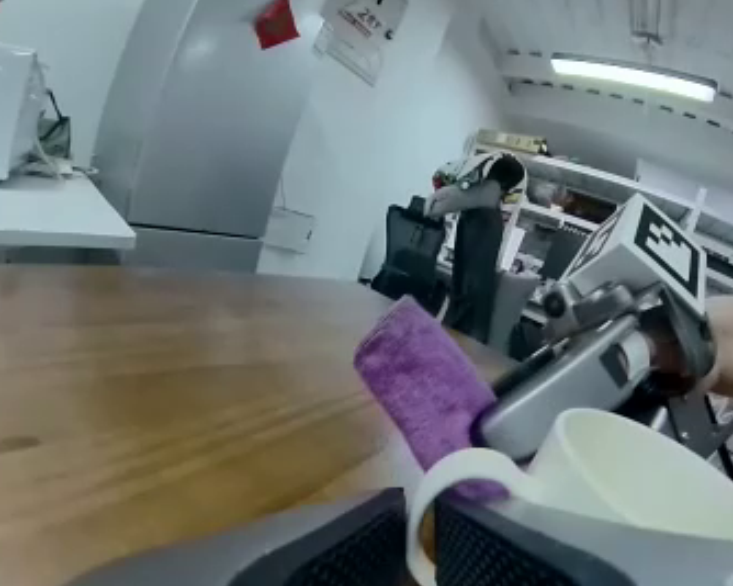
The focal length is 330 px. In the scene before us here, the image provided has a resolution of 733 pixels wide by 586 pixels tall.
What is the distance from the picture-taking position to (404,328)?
0.14 meters

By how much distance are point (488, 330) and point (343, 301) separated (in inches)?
34.62

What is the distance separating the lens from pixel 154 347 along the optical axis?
238 millimetres

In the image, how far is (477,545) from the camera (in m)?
0.07

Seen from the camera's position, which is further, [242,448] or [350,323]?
[350,323]

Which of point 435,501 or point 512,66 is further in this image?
point 512,66

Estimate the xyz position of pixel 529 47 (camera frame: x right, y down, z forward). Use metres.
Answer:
(1.557, -2.557, 2.752)

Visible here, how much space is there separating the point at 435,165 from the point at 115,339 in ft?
9.35

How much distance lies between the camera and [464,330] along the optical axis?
131.6 cm

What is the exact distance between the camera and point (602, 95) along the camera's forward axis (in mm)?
2861

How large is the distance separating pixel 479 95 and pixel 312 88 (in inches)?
82.02

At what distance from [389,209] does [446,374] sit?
7.623 ft

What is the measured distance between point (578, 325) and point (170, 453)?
24.7 centimetres

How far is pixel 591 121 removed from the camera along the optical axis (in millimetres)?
2951

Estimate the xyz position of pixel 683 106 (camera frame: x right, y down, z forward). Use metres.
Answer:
(3.023, -1.978, 2.214)

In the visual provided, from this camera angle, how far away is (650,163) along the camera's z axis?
2770 mm

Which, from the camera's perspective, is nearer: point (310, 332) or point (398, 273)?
point (310, 332)

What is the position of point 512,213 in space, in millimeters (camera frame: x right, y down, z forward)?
(570, -325, 1230)

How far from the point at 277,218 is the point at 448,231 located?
69.31 inches

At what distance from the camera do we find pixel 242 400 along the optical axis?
8.32 inches

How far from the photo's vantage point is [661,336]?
0.460ft

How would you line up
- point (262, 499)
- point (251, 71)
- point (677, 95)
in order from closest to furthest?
point (262, 499)
point (251, 71)
point (677, 95)

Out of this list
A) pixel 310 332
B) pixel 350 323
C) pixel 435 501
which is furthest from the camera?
pixel 350 323
